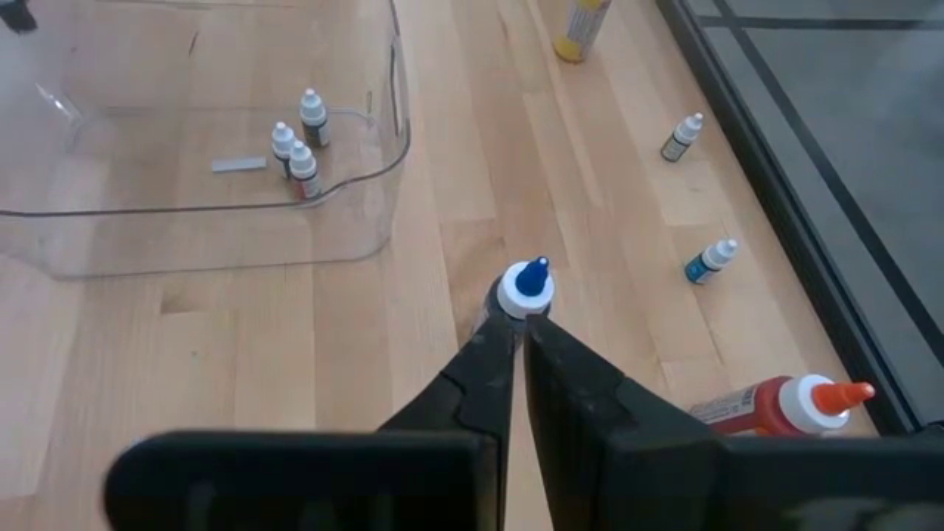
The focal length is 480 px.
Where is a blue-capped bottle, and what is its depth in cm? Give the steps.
Position in the image: (716, 257)
Opposite edges: (688, 278), (736, 242)
Apparent size = √((736 - 688)² + (278 - 242)²) = 60 px
True size ≈ 4.3 cm
Distance from the camera = focal length · true size / apparent size = 480 · 4.3 / 60 = 34.4 cm
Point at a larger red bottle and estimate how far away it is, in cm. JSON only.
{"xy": [788, 406], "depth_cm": 24.6}
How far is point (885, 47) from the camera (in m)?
2.232
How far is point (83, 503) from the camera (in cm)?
24.2
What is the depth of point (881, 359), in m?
0.344
